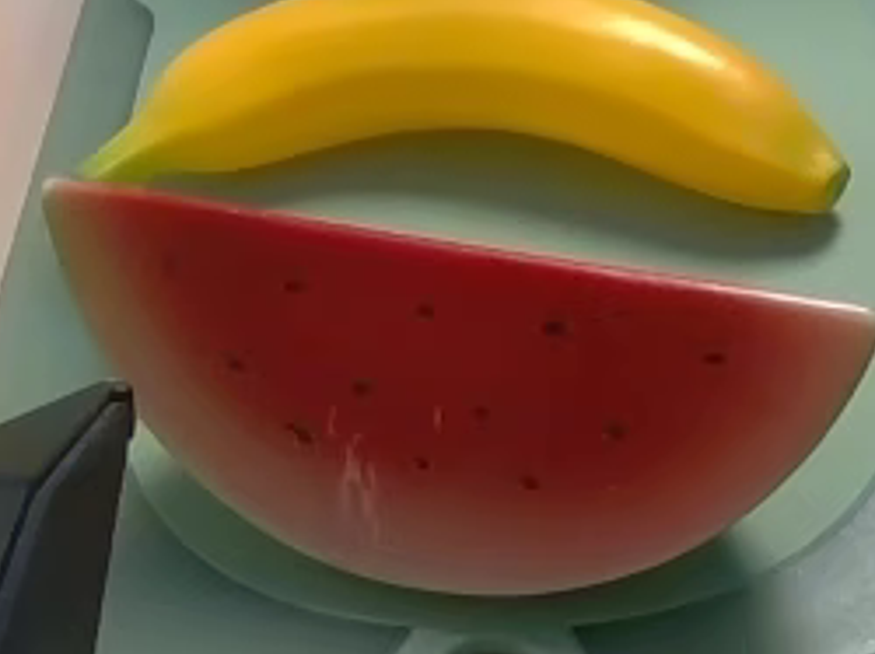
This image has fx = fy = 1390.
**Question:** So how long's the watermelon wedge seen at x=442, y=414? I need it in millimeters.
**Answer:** 112 mm

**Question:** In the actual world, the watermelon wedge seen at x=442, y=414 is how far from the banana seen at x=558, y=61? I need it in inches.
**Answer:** 4.5 in

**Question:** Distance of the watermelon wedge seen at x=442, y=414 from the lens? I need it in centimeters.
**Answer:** 21.6 cm

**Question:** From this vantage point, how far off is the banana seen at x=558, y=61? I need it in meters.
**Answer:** 0.298 m

